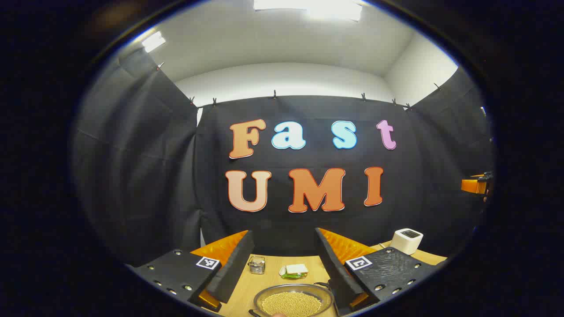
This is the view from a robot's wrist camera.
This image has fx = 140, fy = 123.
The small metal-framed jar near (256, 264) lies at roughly 511mm from the camera.
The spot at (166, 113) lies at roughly 708mm from the camera.
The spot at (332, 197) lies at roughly 767mm from the camera.
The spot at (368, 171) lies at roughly 757mm from the camera.
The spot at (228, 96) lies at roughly 1826mm from the camera.
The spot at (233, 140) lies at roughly 942mm from the camera.
